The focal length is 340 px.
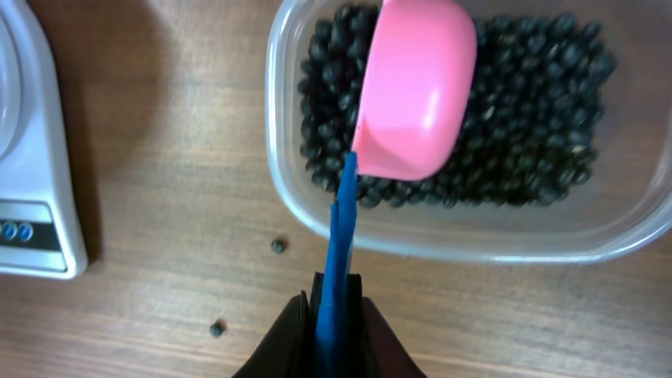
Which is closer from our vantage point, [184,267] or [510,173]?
[510,173]

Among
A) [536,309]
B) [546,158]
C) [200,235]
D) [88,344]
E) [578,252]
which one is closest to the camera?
[578,252]

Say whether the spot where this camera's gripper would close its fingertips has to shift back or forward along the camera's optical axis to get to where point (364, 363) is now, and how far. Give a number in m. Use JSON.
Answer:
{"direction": "back", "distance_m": 0.030}

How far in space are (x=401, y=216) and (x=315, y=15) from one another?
3.75 inches

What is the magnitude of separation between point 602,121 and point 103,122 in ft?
1.024

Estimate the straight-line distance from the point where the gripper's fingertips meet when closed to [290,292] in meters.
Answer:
0.150

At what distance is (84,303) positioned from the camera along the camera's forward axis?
27.1cm

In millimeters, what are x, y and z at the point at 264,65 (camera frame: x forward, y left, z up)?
(210, 42, 76)

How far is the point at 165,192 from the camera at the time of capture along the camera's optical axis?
0.783 feet

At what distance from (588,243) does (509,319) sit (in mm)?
104

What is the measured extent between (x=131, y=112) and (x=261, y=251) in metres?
0.130

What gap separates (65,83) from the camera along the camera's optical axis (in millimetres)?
236

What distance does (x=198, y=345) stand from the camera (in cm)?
26.0

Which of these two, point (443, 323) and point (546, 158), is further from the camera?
point (443, 323)

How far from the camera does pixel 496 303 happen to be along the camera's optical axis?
0.699 ft

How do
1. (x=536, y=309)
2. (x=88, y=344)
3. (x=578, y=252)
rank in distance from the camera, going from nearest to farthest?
(x=578, y=252), (x=536, y=309), (x=88, y=344)

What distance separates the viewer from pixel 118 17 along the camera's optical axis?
0.220 metres

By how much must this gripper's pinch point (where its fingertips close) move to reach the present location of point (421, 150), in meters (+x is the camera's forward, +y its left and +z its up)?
(0.049, -0.038, 0.051)

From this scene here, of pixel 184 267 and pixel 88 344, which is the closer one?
pixel 184 267

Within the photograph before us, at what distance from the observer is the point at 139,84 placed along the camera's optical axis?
22.7cm

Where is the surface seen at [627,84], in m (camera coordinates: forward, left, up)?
(0.178, -0.156, 0.055)

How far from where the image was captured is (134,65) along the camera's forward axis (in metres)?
0.225

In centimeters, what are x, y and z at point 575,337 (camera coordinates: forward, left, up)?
(20.9, -15.1, -9.2)

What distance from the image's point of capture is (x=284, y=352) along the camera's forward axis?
6.3 centimetres

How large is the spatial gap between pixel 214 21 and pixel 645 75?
243mm

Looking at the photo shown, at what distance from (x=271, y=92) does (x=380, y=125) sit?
0.153 ft

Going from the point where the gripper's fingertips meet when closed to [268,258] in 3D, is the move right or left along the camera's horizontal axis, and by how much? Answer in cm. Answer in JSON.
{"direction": "left", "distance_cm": 4.4}
